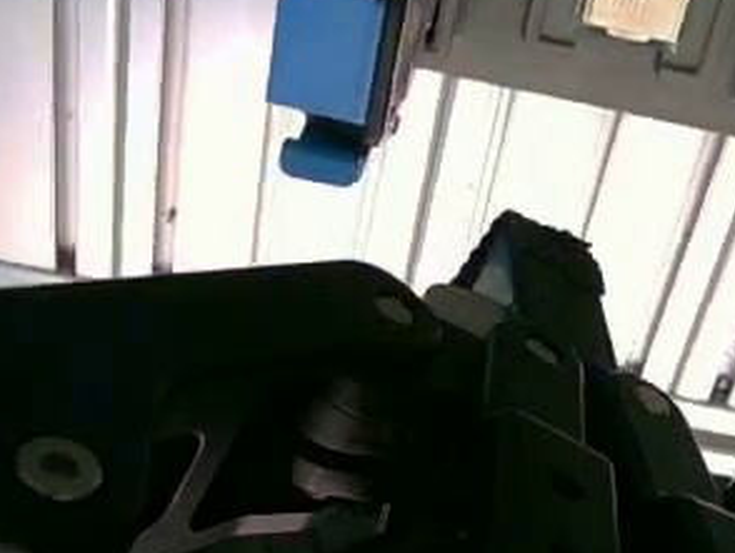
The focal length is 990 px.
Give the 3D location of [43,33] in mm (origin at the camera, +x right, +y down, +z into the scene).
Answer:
(-117, -88, 378)

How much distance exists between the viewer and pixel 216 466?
0.338 ft

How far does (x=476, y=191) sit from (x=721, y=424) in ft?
0.50

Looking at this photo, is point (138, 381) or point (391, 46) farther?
point (391, 46)

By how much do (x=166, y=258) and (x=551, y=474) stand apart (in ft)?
1.12

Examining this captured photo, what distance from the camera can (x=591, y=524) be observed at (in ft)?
0.29

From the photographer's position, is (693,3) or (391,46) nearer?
(391,46)

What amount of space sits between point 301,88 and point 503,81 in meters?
0.16

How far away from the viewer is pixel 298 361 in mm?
103

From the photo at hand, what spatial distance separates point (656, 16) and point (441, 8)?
7.3 cm

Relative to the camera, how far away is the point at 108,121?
39.1cm

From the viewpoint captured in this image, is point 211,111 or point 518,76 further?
point 211,111

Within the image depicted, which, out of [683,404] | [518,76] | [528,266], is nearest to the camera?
[528,266]

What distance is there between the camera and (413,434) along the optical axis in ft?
0.37

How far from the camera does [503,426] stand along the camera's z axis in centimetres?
9.8

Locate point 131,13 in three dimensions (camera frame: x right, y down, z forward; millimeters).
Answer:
(-83, -93, 369)

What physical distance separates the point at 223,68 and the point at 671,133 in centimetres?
16.6

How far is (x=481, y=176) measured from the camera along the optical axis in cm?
37.9

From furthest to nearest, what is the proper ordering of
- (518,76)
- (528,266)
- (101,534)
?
1. (518,76)
2. (528,266)
3. (101,534)

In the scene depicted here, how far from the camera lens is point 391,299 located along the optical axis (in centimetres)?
11.8

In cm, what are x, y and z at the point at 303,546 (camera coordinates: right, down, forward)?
(-0.6, 2.7, 10.0)

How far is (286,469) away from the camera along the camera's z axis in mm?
110

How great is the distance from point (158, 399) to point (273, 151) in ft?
1.00
